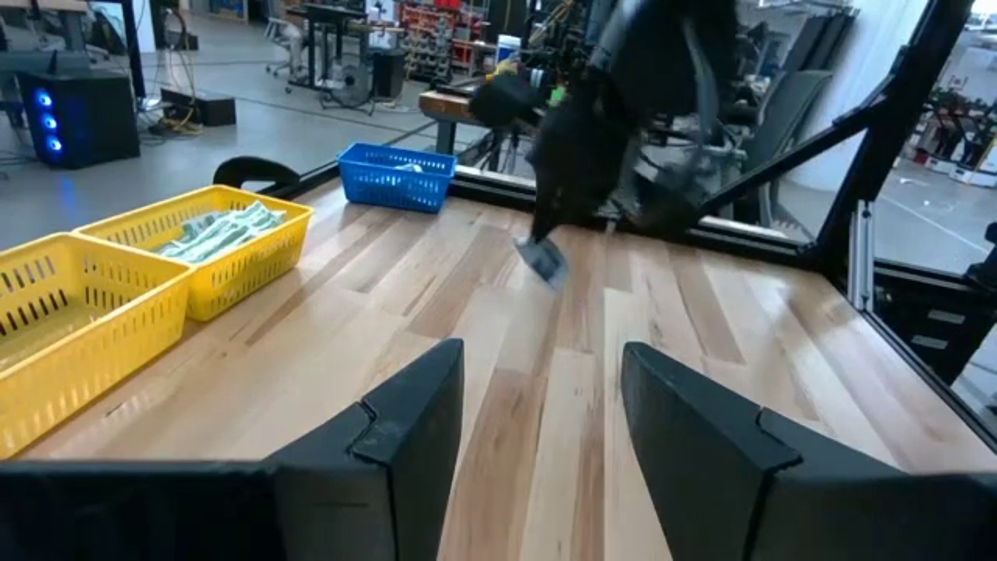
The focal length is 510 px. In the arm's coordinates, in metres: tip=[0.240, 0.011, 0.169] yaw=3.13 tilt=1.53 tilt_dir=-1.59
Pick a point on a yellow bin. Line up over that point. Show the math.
Yellow bin: pixel (91, 295)
Where the gripper would land: below the picture
Gap right in the picture ≈ -0.300 m
Gap up in the picture ≈ 0.251 m
Picture right, in the arm's axes = (cos(yaw), sin(yaw)) = (cos(3.13), sin(3.13)) = (-1.000, 0.012)
Picture up, in the arm's axes = (-sin(yaw), cos(yaw)) = (-0.012, -1.000)
Move = gap right × picture right + gap up × picture up = -0.300 × (-1.000, 0.012) + 0.251 × (-0.012, -1.000) = (0.297, -0.255) m
New position = tip + move = (0.240, 0.011) + (0.297, -0.255) = (0.537, -0.244) m
Length of the move = √(0.297² + (-0.255)²) = 0.391 m
Lined up to begin with (within 0.02 m)? 0.391 ≥ 0.02, so no
